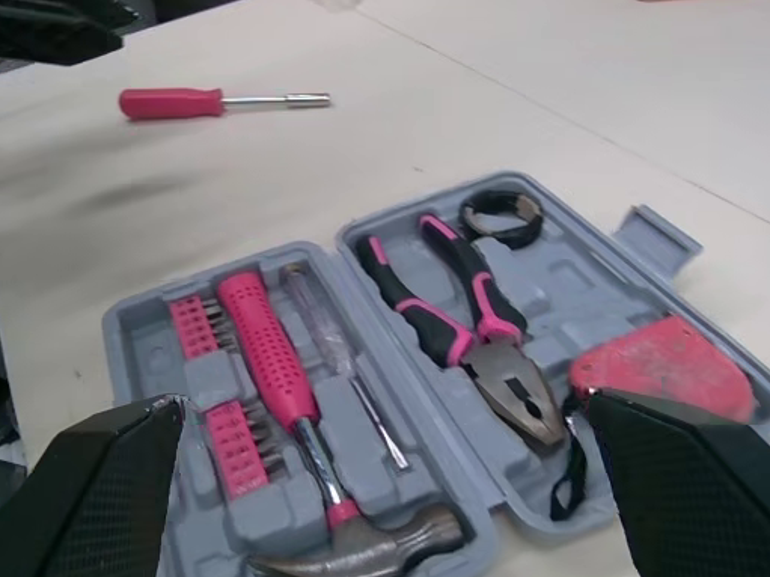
What's the minimum gripper opening that fits around the pink handle near (279, 374)? (Unit: cm)

about 2.1 centimetres

From where this photo was taken, how far away is the pliers? (Unit: cm)

about 25.1 centimetres

Which has the lower depth value, the pink handle near (279, 374) or the hammer?

the hammer

please estimate depth for the pink screwdriver
(Unit: cm)

about 48.4 centimetres

